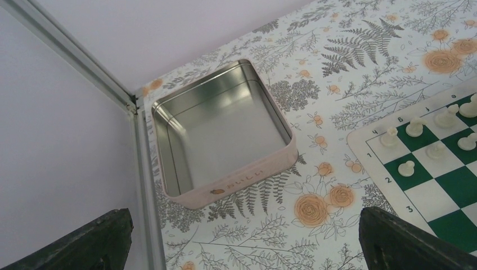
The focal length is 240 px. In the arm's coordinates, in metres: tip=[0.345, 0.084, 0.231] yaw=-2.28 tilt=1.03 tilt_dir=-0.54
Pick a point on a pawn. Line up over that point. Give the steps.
Pawn: at (466, 143)
Going straight down, the gripper lands at: (300, 266)
Error right in the picture: about 0.208 m
Error up in the picture: about 0.120 m
Picture right, in the arm's axes = (cos(yaw), sin(yaw)) = (cos(-2.28), sin(-2.28)) = (-0.651, -0.759)
Picture up, in the arm's axes = (-sin(yaw), cos(yaw)) = (0.759, -0.651)
Move = error right * picture right + error up * picture up = 0.208 * (-0.651, -0.759) + 0.120 * (0.759, -0.651) = (-0.044, -0.236) m
New position = tip + move = (0.345, 0.084) + (-0.044, -0.236) = (0.301, -0.152) m
Length of the move = sqrt((-0.044)^2 + (-0.236)^2) = 0.240 m
Lined up before moving (within 0.02 m)? 0.240 >= 0.02, so no
